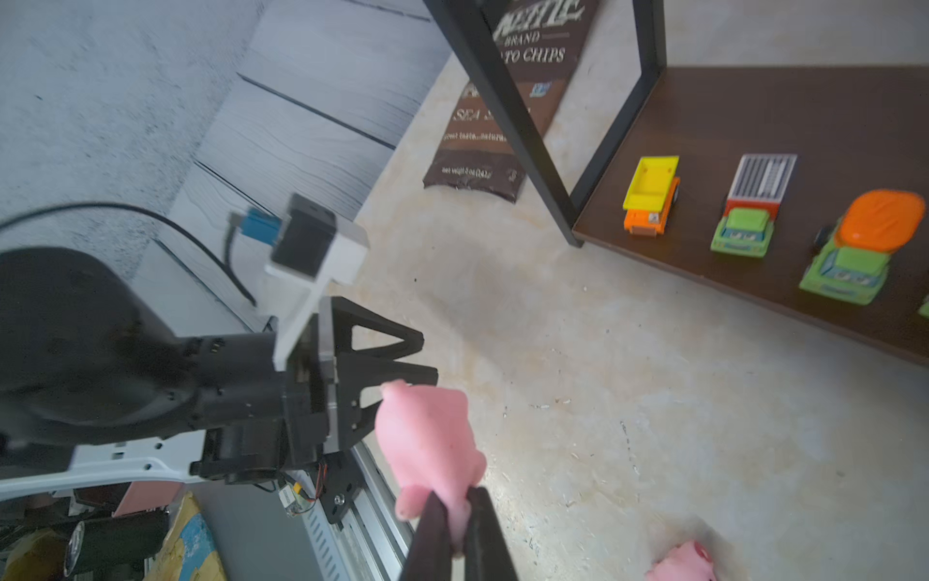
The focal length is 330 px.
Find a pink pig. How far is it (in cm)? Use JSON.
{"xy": [424, 432], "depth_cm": 9.1}
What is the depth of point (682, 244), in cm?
24.2
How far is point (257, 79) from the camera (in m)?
0.45
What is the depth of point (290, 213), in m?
0.16
